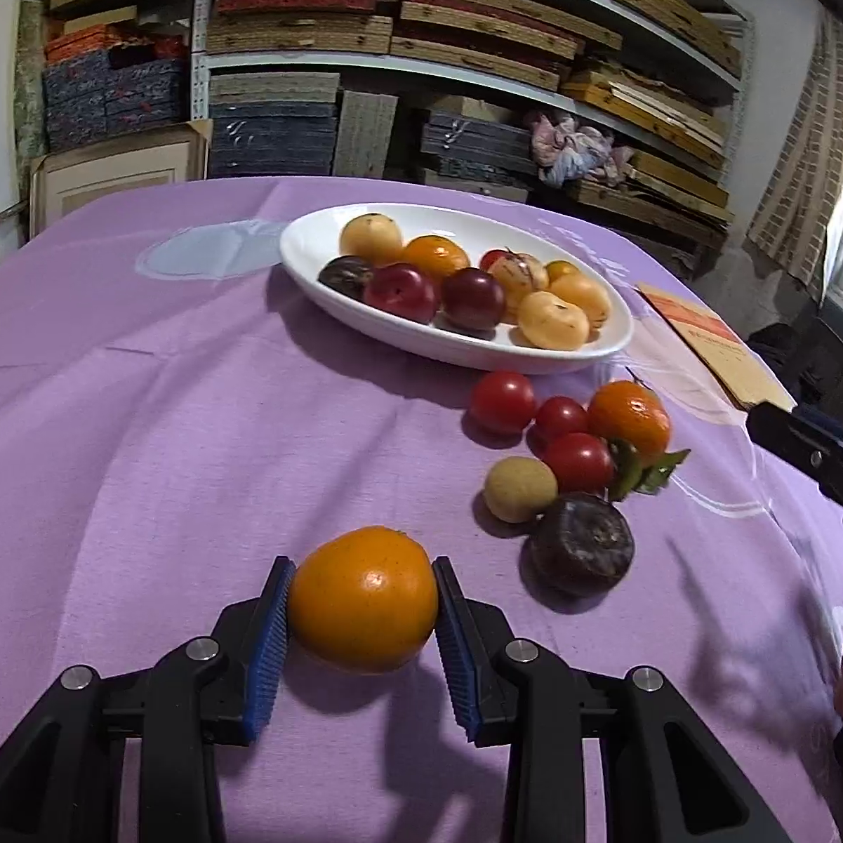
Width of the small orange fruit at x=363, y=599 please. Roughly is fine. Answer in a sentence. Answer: To grasp the small orange fruit at x=363, y=599, the gripper must open about 35 millimeters.
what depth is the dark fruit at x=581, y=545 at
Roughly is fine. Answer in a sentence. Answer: Measured from the camera, the dark fruit at x=581, y=545 is 136 millimeters away.
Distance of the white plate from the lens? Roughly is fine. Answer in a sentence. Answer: From the viewpoint of this photo, the white plate is 289 millimeters away.
